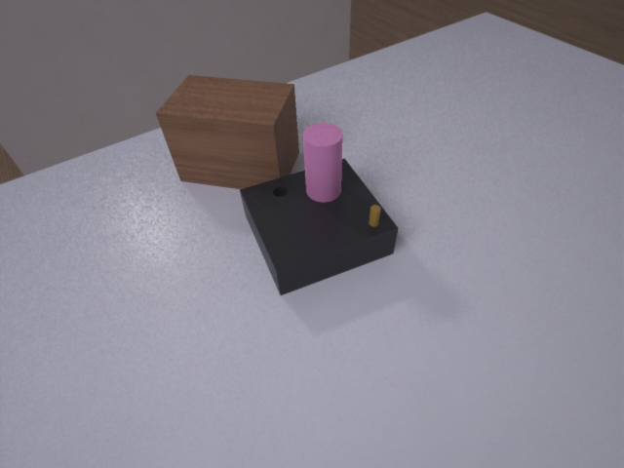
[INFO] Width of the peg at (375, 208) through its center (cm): 0.6 cm
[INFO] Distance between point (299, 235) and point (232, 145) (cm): 9.0 cm
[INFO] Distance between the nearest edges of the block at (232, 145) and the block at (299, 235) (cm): 1.0 cm
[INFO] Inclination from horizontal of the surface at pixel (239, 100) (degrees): 0 deg
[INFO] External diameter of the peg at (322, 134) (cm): 2.4 cm
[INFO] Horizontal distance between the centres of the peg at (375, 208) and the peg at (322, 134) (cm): 4.5 cm
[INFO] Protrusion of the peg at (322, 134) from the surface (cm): 4.6 cm
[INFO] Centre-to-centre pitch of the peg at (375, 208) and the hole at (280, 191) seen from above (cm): 6.9 cm
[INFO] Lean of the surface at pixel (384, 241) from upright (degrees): 0 deg
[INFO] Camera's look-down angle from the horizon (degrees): 49 deg
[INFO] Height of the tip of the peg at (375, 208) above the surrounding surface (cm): 1.3 cm
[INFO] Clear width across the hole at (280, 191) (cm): 1.0 cm
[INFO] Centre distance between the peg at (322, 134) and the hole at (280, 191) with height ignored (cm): 3.0 cm
